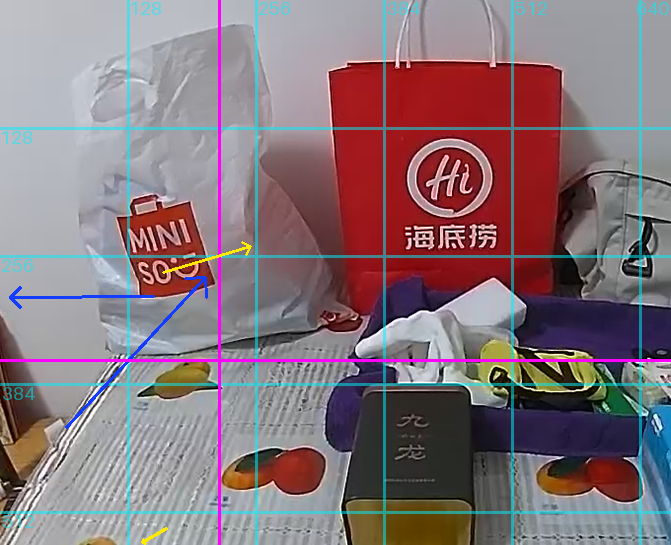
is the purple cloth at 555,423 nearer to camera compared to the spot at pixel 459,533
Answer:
no
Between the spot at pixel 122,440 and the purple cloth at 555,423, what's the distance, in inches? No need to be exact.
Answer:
The Euclidean distance from the spot at pixel 122,440 to the purple cloth at 555,423 measures 15 inches.
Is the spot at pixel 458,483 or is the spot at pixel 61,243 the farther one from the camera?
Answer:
Checking the spot at pixel 458,483 against the spot at pixel 61,243, the farther from the camera turns out to be the spot at pixel 61,243.
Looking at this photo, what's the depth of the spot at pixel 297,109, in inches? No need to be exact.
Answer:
The camera sees the spot at pixel 297,109 at a depth of 28 inches.
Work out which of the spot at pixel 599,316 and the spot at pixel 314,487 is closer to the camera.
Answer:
Depth-wise, of the spot at pixel 599,316 and the spot at pixel 314,487, the nearer is the spot at pixel 314,487.
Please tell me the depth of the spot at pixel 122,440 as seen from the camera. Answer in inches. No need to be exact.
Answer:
The estimated depth of the spot at pixel 122,440 from the camera is 20 inches.
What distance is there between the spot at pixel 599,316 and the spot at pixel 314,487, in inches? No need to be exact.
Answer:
Going straight from the spot at pixel 599,316 to the spot at pixel 314,487 covers 14 inches.
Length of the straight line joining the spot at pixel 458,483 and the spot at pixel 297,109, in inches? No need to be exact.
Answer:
Between the spot at pixel 458,483 and the spot at pixel 297,109, the distance is 20 inches.
